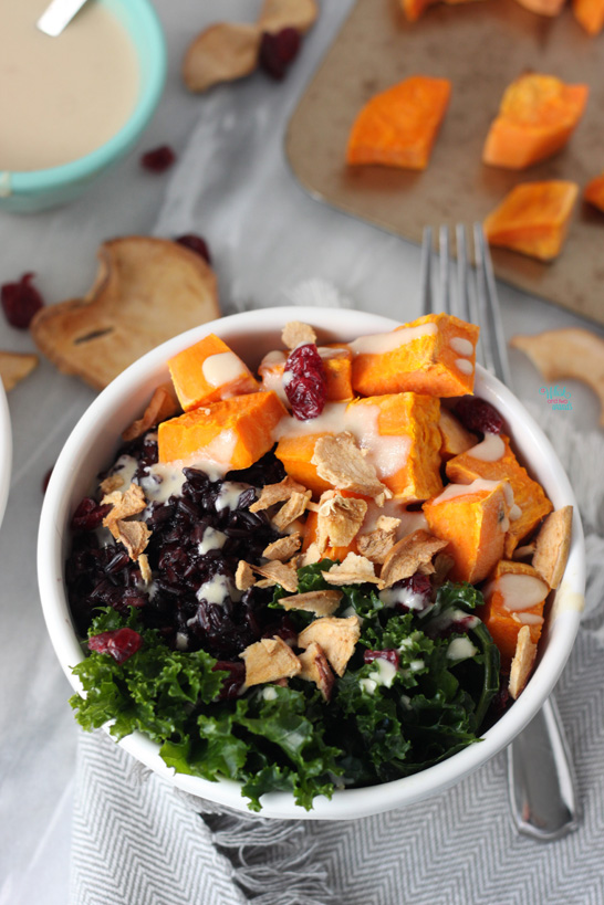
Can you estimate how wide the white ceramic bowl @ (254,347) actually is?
~0.134 m

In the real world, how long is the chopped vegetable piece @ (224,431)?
~0.032 m

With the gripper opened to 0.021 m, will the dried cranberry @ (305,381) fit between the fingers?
yes

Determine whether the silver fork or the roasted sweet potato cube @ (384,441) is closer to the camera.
the roasted sweet potato cube

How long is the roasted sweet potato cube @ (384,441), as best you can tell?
~0.040 m

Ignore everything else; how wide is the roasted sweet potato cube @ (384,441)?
~0.025 m

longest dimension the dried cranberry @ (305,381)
~0.019 m

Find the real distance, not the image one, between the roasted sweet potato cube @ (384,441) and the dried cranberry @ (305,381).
~0.025 m

